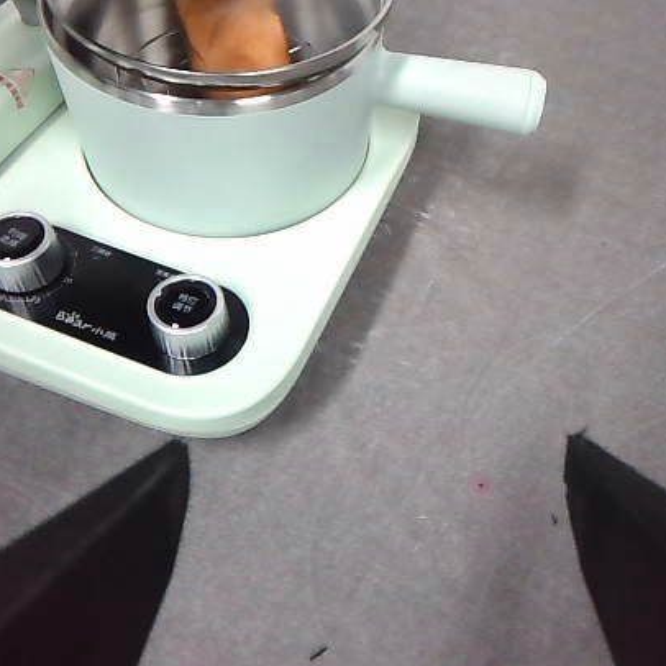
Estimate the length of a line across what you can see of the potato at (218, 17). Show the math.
Physical span ≈ 4.4 cm
Edges: (181, 25), (274, 6)
Span in pixels = √((274 − 181)² + (25 − 6)²) = 95 px
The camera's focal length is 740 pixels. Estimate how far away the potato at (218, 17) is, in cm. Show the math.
Distance = focal length × physical span / span in pixels = 740 × 4.4 / 95 = 34.3 cm
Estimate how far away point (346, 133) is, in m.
0.354
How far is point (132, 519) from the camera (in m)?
0.098
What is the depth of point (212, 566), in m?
0.326
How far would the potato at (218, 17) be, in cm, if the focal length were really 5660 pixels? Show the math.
Distance = focal length × physical span / span in pixels = 5660 × 4.4 / 95 = 262.1 cm
